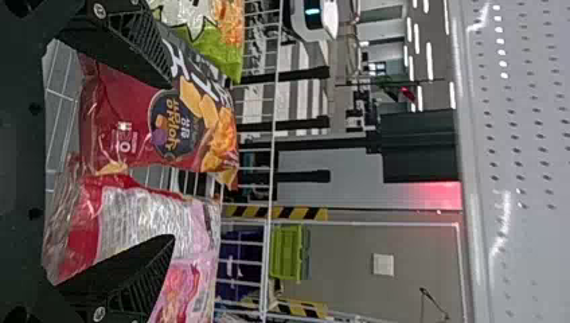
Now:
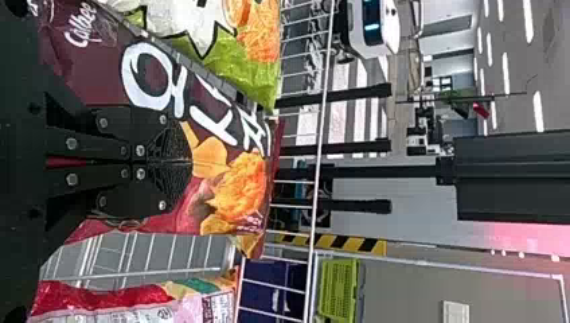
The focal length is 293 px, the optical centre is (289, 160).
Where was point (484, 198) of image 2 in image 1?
[403, 163]
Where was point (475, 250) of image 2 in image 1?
[401, 211]
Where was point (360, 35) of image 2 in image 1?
[302, 19]
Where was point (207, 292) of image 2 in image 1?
[204, 202]
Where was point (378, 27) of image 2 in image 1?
[318, 12]
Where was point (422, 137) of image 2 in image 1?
[360, 119]
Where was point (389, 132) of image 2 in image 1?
[329, 113]
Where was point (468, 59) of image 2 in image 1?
[399, 47]
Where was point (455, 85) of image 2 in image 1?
[388, 70]
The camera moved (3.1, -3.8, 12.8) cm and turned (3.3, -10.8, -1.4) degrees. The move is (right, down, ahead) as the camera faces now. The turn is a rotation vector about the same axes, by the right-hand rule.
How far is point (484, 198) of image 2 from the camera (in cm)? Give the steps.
In image 1: (403, 163)
Lens distortion: small
Corrected for the turn = (403, 163) rotated by (-3.3, 10.8, 1.4) degrees = (473, 185)
Disparity in y = 185 - 198 = -13 px
Pixels from centre = 185 - 160 = 25 px
Depth = (focal length × move down - pixels from centre × move ahead) / disparity = (293 × (-3.8) - 25 × 12.8) / (-13) = (-1113.4 - 320) / (-13) = -1433.4 / (-13) = 110.3 cm
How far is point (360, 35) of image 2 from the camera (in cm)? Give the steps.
In image 1: (302, 19)
Lens distortion: small
Corrected for the turn = (302, 19) rotated by (-3.3, 10.8, 1.4) degrees = (361, 37)
Disparity in y = 37 - 35 = 2 px, too small to triangulate
Depth by eye ≈ 263.4 cm
